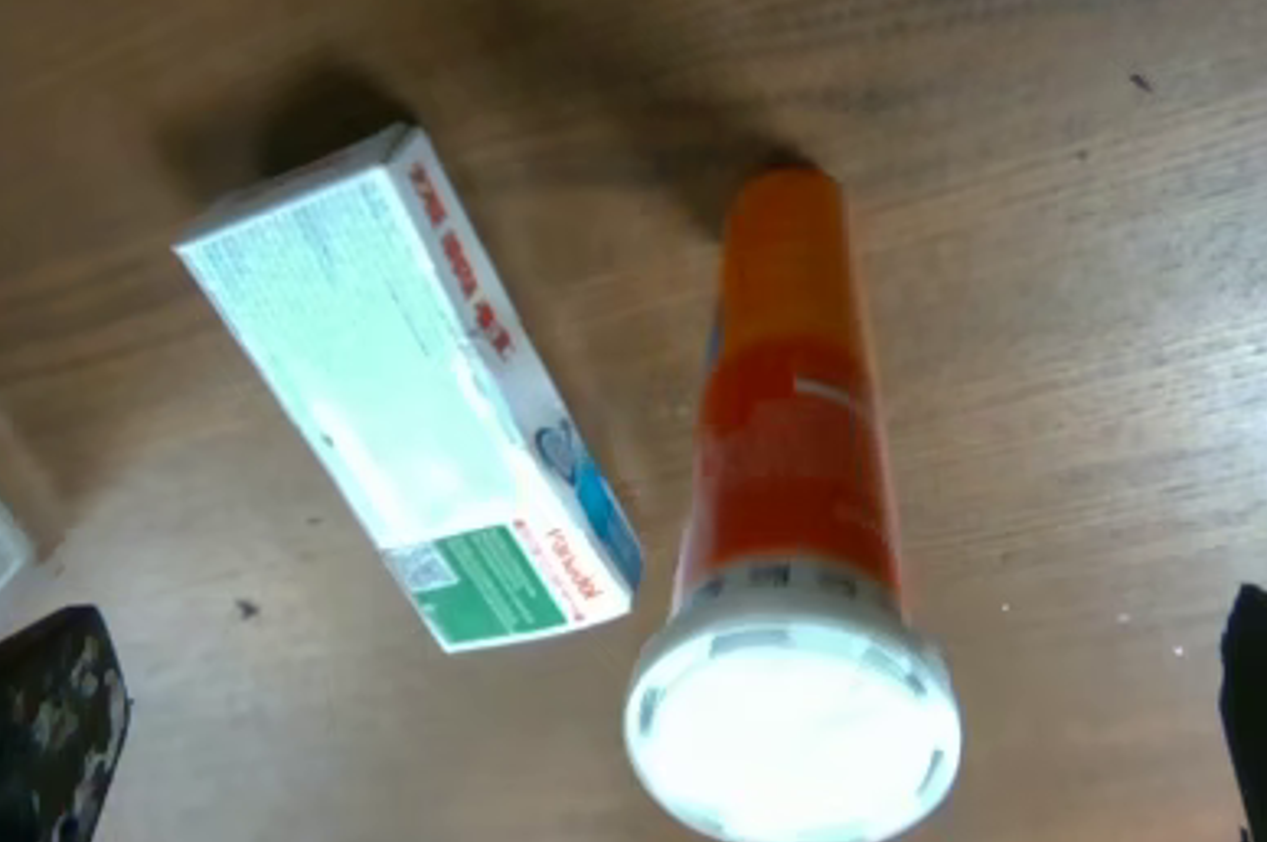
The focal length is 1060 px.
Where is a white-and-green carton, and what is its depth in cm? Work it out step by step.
Position in the image: (337, 265)
Endpoints: (322, 460), (534, 350)
Size in pixels = sqrt((534 - 322)^2 + (460 - 350)^2) = 239 px
Physical size ≈ 5.3 cm
Distance = focal length * physical size / size in pixels = 1060 * 5.3 / 239 = 23.5 cm
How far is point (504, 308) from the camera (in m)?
0.237
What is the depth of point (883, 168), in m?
0.222
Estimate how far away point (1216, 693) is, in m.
0.269
